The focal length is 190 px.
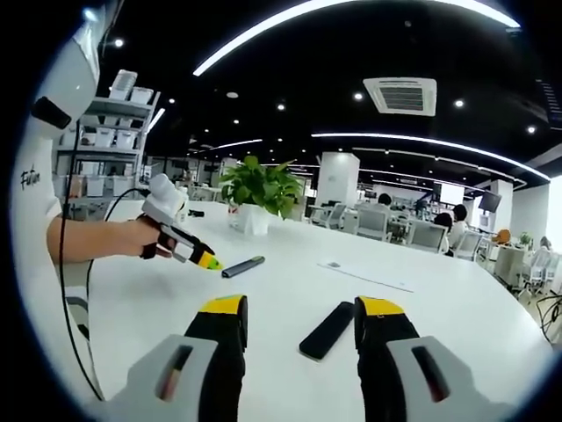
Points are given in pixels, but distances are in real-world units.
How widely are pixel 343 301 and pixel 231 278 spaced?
0.780 ft

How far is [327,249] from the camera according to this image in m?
0.71

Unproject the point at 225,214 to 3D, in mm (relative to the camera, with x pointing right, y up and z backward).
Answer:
(-471, 1, -1161)

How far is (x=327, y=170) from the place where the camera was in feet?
16.43

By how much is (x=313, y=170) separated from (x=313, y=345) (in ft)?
17.30

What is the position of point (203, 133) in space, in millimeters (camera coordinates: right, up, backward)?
(-2790, 2453, -4637)

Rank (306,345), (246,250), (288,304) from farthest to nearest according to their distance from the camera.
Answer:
1. (246,250)
2. (288,304)
3. (306,345)

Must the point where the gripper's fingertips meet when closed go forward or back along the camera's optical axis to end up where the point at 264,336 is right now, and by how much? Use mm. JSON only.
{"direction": "forward", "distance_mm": 86}

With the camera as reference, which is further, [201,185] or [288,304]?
[201,185]

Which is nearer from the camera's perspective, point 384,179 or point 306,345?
point 306,345

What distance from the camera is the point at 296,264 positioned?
515 mm

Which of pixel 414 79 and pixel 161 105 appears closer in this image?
pixel 414 79

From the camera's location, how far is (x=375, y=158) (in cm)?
510.0

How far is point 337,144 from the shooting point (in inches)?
196.03

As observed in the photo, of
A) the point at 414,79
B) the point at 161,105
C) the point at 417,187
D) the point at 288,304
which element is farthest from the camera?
the point at 417,187

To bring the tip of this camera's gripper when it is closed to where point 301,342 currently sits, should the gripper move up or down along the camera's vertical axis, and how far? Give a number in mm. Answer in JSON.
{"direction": "down", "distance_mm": 116}

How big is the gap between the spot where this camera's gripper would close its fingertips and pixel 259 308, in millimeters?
199

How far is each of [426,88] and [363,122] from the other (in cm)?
206.7

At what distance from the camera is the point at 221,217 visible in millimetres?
1041

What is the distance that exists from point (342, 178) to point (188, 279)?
189.94 inches

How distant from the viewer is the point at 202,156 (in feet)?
16.29

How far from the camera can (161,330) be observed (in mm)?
161

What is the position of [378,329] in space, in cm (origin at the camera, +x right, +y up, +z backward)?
(3.8, -5.3, -6.8)

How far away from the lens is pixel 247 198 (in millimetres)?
708

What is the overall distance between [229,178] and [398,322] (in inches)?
30.07

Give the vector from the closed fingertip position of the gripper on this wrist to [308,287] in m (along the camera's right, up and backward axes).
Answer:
(0.016, -0.103, -0.257)

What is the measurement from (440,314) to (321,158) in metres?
5.17
